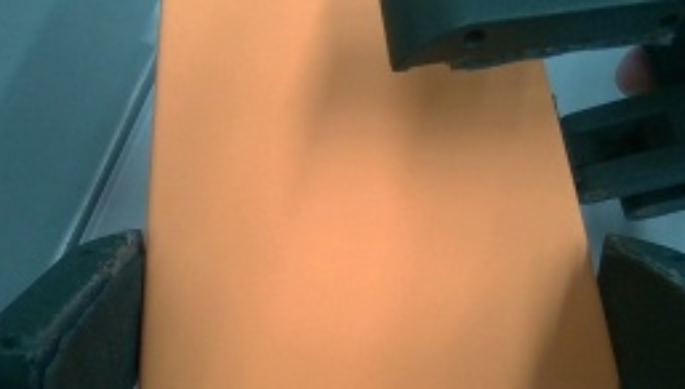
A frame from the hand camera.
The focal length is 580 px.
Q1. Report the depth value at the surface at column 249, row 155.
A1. about 9.1 cm

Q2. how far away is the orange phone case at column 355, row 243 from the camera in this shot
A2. about 8.6 cm

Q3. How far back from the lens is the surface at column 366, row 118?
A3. about 9.5 cm

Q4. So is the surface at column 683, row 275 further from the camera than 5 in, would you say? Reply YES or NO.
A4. NO

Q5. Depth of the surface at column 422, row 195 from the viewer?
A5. about 9.0 cm

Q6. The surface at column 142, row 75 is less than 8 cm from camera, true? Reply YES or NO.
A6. NO

